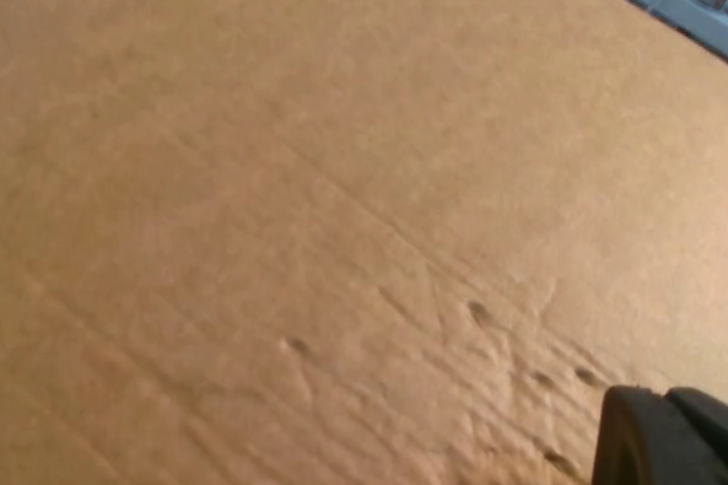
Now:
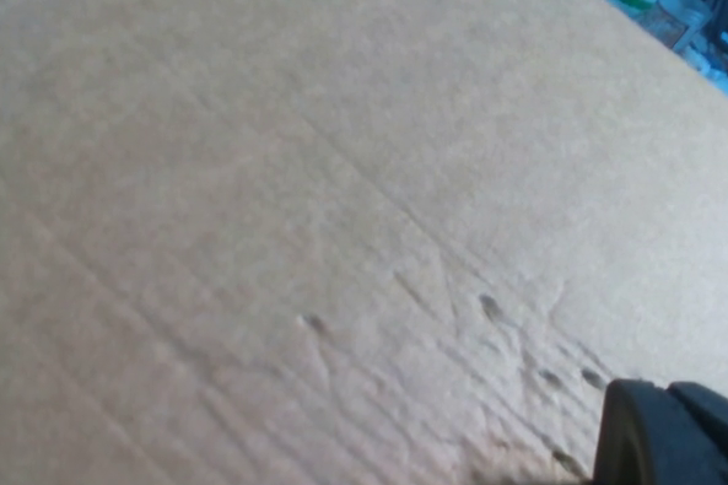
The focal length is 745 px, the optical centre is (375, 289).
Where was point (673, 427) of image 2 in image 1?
on the gripper
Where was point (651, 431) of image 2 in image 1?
on the gripper
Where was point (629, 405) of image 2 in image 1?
on the gripper
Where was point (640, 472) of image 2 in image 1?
on the gripper
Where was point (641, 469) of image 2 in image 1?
on the gripper
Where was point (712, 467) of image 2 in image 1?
on the gripper
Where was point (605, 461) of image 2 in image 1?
on the gripper
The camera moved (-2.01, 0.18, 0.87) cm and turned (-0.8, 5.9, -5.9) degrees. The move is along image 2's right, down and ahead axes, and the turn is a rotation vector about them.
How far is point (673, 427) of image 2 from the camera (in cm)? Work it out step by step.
Same point in image 1: it moves with the camera, so can't triangulate
Depth ~ 10.3 cm
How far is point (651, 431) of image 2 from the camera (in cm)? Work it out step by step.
Same point in image 1: it moves with the camera, so can't triangulate
Depth ~ 10.0 cm
